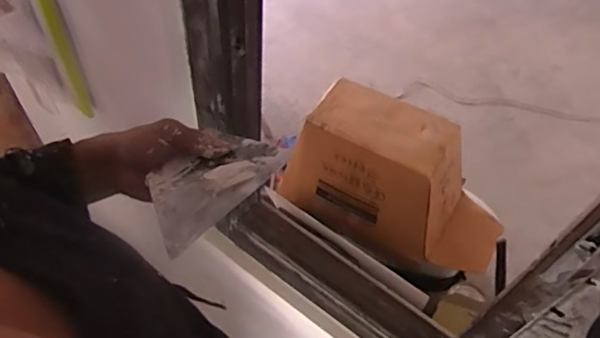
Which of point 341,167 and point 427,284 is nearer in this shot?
point 341,167

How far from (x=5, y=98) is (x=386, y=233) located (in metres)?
1.477

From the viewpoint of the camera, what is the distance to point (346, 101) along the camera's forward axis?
7.156 feet

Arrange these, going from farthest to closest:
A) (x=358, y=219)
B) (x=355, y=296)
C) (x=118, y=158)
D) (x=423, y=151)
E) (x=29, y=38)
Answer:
(x=358, y=219)
(x=423, y=151)
(x=355, y=296)
(x=29, y=38)
(x=118, y=158)

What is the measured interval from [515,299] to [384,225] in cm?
147.0

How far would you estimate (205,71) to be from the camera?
791mm

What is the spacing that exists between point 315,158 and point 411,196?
42.7cm

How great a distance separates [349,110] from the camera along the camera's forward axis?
2.153m

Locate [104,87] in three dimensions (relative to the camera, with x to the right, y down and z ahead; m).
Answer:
(-0.455, -0.189, 1.205)

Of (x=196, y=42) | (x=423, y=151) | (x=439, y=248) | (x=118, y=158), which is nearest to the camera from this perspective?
(x=118, y=158)

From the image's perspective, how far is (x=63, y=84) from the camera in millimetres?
1040

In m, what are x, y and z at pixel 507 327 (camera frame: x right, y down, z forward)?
(0.312, 0.238, 0.780)

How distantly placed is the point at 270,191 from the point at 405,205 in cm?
64.1

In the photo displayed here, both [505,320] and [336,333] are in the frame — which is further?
[336,333]

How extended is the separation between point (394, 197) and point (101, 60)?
4.192ft

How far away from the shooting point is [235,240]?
1181 mm

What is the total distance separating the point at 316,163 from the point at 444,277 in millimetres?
972

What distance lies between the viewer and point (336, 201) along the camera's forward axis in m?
2.220

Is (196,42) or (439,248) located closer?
(196,42)

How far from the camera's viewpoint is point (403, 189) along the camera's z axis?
80.78 inches

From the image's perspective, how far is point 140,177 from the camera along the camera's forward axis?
50.7 centimetres

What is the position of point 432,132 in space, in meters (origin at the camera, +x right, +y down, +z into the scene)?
(0.525, -0.143, 2.047)

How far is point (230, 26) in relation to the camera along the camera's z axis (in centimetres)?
72.7
